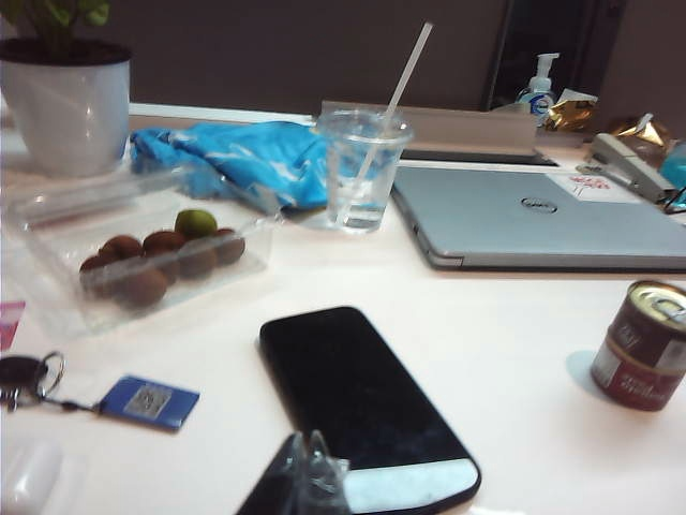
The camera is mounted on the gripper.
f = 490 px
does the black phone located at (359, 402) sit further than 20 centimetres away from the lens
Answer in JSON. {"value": true}
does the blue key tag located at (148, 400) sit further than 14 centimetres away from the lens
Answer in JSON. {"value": true}
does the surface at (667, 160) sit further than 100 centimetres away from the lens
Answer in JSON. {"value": false}
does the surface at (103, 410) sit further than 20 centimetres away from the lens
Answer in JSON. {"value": true}
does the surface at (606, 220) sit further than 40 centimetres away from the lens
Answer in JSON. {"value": true}
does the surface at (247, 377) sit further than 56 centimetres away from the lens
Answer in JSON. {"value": false}
